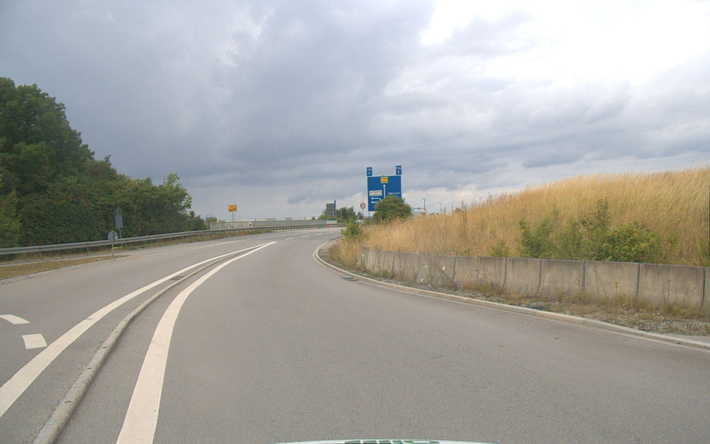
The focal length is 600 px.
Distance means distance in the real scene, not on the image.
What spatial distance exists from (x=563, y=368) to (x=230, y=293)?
9878 millimetres

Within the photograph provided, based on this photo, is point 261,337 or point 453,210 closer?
point 261,337

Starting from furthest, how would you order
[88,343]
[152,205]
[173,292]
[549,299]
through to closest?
[152,205]
[173,292]
[549,299]
[88,343]

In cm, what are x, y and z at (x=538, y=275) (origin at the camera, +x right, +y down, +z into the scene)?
(352, 107, 1184)

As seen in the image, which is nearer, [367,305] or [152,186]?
[367,305]

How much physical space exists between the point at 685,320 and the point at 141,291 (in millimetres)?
12564

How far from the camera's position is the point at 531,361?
6.61 meters

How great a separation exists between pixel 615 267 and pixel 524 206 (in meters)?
10.3

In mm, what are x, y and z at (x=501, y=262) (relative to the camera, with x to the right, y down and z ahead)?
(3056, 909, 12947)

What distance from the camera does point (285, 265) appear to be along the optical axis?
24.9 metres

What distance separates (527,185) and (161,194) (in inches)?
1544

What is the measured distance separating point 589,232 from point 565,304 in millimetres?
3829

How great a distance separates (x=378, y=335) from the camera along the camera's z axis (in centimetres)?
825

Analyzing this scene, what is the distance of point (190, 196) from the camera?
195 feet

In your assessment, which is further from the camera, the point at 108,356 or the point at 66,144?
the point at 66,144

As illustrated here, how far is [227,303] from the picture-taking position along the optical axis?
1237 centimetres

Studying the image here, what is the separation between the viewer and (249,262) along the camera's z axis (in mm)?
27242

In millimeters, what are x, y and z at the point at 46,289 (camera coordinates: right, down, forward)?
(-8897, 1911, 16904)

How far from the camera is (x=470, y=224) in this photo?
20.4 m

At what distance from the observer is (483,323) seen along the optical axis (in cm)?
903

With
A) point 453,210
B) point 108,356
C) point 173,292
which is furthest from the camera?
point 453,210

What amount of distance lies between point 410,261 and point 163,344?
32.1 ft

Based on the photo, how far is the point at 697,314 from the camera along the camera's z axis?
9.04m
